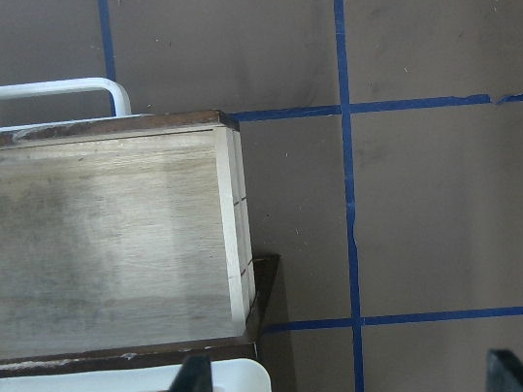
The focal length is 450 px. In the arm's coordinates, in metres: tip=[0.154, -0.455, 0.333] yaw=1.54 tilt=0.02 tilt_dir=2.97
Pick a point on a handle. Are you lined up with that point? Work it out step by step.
Handle: at (72, 85)
Going straight down, the gripper lands at: (325, 224)
Offset right in the image ≈ -0.184 m
Offset up in the image ≈ 0.128 m
Image right, in the arm's axes = (cos(yaw), sin(yaw)) = (cos(1.54), sin(1.54)) = (0.031, 1.000)
Image up, in the arm's axes = (-sin(yaw), cos(yaw)) = (-1.000, 0.031)
Move = offset right * image right + offset up * image up = -0.184 * (0.031, 1.000) + 0.128 * (-1.000, 0.031) = (-0.134, -0.180) m
Target = tip + move = (0.154, -0.455) + (-0.134, -0.180) = (0.020, -0.635) m
Distance to move = sqrt((-0.134)^2 + (-0.180)^2) = 0.224 m
Lined up (within 0.02 m)? 0.224 >= 0.02, so no
